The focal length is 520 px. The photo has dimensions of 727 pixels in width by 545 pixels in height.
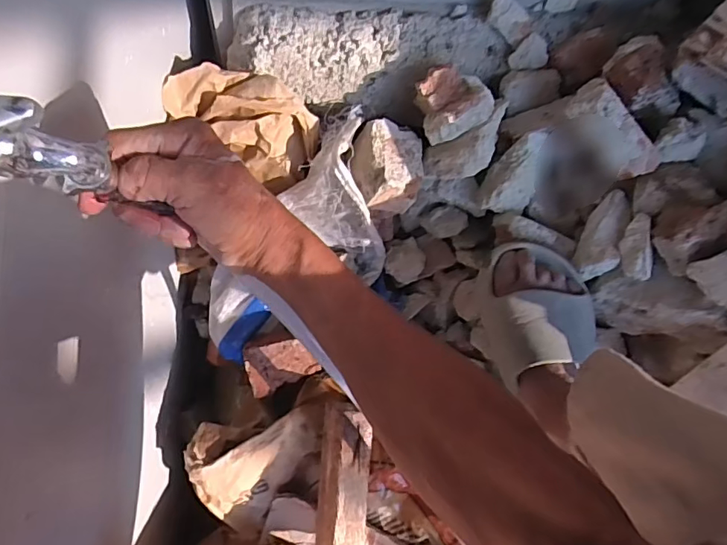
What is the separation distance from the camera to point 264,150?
0.622 metres

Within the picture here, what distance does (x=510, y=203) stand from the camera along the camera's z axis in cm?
63.3

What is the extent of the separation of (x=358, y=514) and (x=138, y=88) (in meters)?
0.512

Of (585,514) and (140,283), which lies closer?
(585,514)

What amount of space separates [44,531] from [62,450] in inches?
2.27

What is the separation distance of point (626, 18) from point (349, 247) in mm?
444

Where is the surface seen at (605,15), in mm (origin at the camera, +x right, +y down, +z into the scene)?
(296, -318, 664)

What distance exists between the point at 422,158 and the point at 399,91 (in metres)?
0.095

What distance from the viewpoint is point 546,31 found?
0.652 metres

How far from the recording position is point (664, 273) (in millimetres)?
577

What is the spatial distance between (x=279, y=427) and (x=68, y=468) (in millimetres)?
257

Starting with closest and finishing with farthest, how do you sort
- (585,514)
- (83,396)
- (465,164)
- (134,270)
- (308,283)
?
1. (585,514)
2. (308,283)
3. (83,396)
4. (134,270)
5. (465,164)

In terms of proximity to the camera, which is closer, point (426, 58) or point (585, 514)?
point (585, 514)

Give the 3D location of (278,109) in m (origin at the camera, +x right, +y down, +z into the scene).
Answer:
(-0.099, -0.191, 0.599)

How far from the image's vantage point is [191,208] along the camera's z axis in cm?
29.1

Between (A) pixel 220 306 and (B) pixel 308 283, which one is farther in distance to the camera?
(A) pixel 220 306

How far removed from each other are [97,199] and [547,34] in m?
0.579

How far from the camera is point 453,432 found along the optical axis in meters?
0.275

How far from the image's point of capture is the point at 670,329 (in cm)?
57.0

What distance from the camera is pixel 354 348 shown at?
299 millimetres

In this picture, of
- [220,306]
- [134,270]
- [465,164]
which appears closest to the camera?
[134,270]

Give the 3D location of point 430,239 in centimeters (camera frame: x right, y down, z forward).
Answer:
(8.7, -4.4, 69.5)

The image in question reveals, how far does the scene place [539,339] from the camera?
0.559 meters
